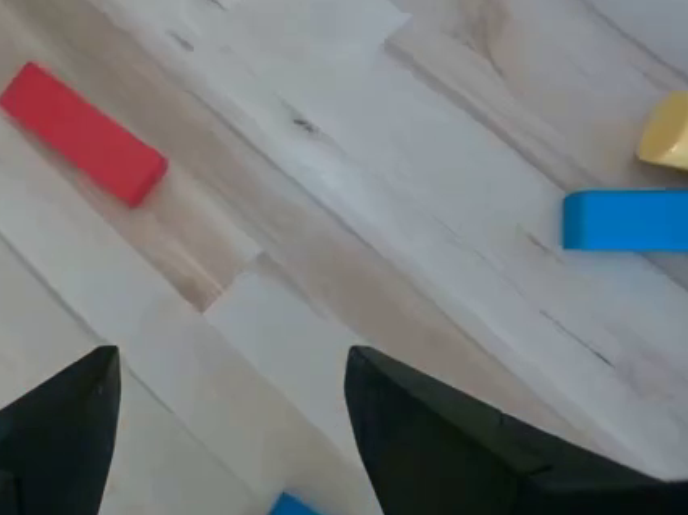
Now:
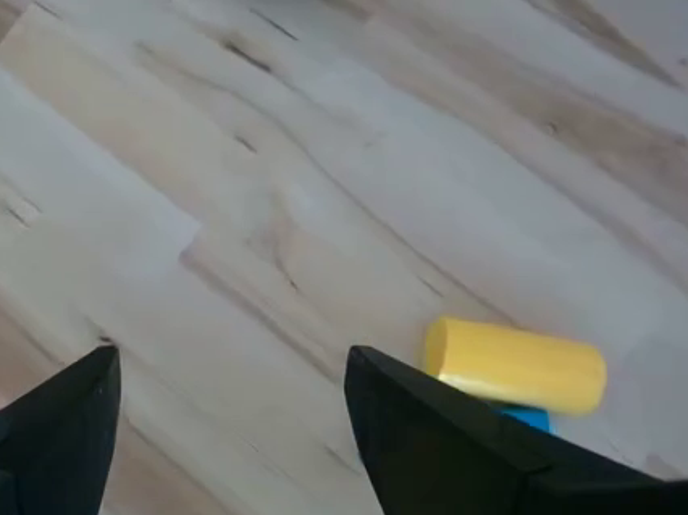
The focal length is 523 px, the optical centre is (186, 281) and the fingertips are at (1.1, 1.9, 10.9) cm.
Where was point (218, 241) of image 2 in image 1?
[424, 32]
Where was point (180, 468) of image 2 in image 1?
[371, 252]
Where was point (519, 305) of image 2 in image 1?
out of view
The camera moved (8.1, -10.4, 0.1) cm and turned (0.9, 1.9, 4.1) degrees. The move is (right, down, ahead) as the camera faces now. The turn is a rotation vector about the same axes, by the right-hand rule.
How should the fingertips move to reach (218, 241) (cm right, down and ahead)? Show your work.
Match in image 1: (424, 32)
Lens distortion: small
Corrected for the turn = (424, 32) rotated by (-0.9, -1.9, -4.1) degrees = (384, 30)
Parallax in y = 30 - 241 = -211 px
Pixels from centre = 30 - 281 = -251 px
Depth = (focal length * move down - pixels from centre * move ahead) / parallax = (523 * (-10.4) - (-251) * 0.1) / (-211) = (-5439.2 - (-25.1)) / (-211) = -5414.1 / (-211) = 25.7 cm
Right of the camera = (x - centre x) * depth / focal length = (218 - 186) * 25.7 / 523 = 1.6 cm
Down from the camera = (y - centre y) * depth / focal length = (241 - 281) * 25.7 / 523 = -2.0 cm
From the fingertips = (right, down, depth) - fingertips = (1.6, -2.0, 25.7) - (1.1, 1.9, 10.9) = (0.5, -3.9, 14.8) cm
Between the fingers? no
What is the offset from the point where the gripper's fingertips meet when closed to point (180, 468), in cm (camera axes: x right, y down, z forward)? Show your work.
Match in image 1: (371, 252)
Lens distortion: small
Corrected for the turn = (371, 252) rotated by (-0.9, -1.9, -4.1) degrees = (349, 248)
Parallax in y = 248 - 468 = -220 px
Pixels from centre = 248 - 281 = -33 px
Depth = (focal length * move down - pixels from centre * move ahead) / parallax = (523 * (-10.4) - (-33) * 0.1) / (-220) = (-5439.2 - (-3.3)) / (-220) = -5435.9 / (-220) = 24.7 cm
Right of the camera = (x - centre x) * depth / focal length = (180 - 186) * 24.7 / 523 = -0.3 cm
Down from the camera = (y - centre y) * depth / focal length = (468 - 281) * 24.7 / 523 = 8.8 cm
From the fingertips = (right, down, depth) - fingertips = (-0.3, 8.8, 24.7) - (1.1, 1.9, 10.9) = (-1.4, 6.9, 13.8) cm
Between the fingers? no
